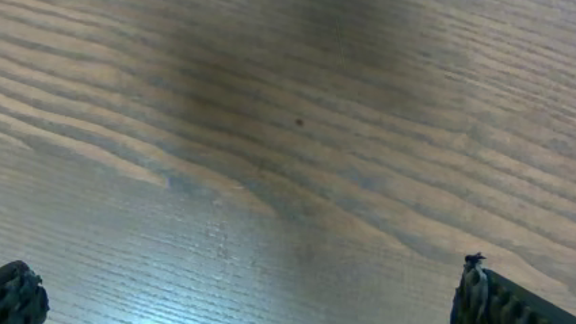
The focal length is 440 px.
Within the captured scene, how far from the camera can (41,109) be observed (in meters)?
0.23

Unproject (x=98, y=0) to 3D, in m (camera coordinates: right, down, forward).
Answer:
(-0.107, -0.091, 0.236)

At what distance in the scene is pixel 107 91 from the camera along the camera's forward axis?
0.23 metres

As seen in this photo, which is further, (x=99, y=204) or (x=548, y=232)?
(x=548, y=232)

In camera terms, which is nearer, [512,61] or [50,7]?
[50,7]

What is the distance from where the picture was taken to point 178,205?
9.09 inches

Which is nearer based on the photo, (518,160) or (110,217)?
(110,217)

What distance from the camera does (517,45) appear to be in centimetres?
25.9

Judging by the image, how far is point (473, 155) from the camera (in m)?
0.25

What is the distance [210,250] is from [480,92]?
6.79 inches

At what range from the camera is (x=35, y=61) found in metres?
0.23

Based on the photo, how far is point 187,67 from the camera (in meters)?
0.24

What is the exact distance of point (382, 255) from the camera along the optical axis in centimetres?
24.0

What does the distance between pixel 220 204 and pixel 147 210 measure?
0.127 feet

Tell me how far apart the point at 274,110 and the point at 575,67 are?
17.5cm

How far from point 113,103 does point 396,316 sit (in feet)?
0.62

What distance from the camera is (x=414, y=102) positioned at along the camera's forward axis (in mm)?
249

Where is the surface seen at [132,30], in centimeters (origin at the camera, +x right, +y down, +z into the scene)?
(-8.7, -7.3, 23.6)

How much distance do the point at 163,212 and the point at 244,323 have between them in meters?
0.07

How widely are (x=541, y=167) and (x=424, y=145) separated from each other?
0.07m

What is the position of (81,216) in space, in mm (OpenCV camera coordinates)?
(-109, 29, 225)
